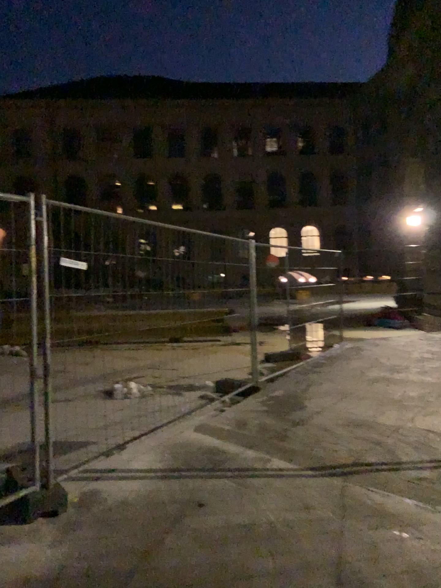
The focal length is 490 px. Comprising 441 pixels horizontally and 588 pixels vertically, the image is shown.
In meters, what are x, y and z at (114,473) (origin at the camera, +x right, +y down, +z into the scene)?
(-0.77, 1.36, 3.59)

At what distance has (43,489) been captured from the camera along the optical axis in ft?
9.82

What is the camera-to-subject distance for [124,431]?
3805 mm

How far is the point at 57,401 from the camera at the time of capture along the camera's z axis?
10.4ft

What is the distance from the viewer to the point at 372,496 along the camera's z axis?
10.5ft

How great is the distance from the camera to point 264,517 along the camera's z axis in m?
2.95

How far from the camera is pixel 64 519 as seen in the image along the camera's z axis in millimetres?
2928

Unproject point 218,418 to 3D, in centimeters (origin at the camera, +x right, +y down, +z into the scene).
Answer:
(-1, 129, 483)

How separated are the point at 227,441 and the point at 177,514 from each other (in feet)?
4.42

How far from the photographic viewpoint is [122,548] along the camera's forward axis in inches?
103

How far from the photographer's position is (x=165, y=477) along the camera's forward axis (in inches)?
139

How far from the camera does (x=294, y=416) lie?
488 centimetres

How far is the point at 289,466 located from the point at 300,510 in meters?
0.70

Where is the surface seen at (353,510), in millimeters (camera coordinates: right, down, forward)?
(828, 1372, 3020)
